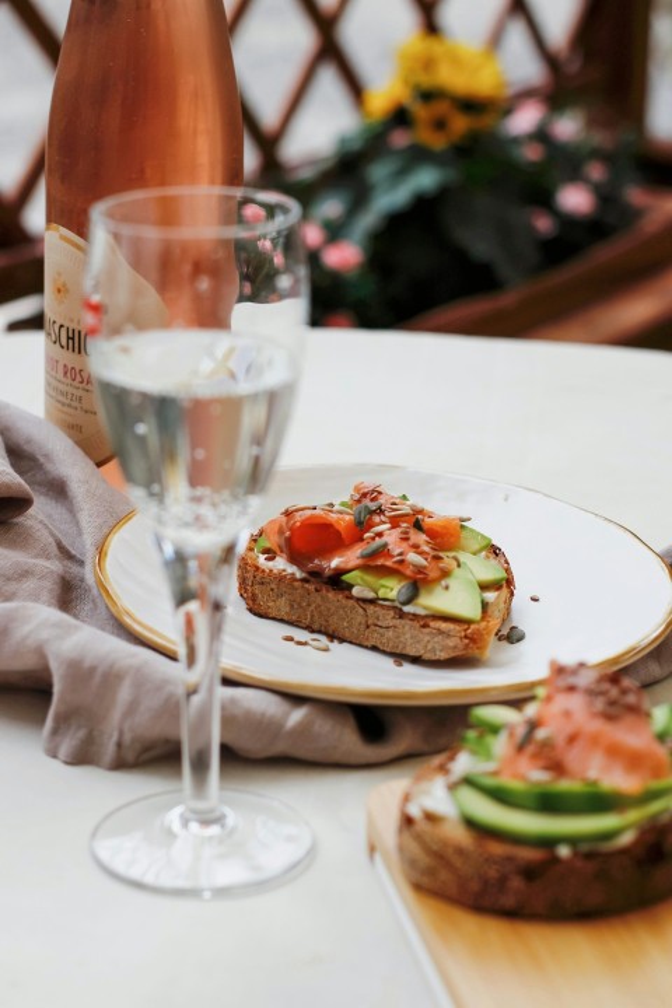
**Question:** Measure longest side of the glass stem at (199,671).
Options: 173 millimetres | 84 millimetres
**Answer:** 84 millimetres

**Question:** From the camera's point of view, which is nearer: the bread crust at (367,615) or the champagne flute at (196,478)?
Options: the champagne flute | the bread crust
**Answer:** the champagne flute

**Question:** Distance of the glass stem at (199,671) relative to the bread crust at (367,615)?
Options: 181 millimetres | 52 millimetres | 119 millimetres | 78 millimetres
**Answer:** 119 millimetres

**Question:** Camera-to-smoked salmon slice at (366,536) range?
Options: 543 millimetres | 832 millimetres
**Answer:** 832 millimetres

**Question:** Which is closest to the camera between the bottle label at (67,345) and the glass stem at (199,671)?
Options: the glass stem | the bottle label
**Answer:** the glass stem

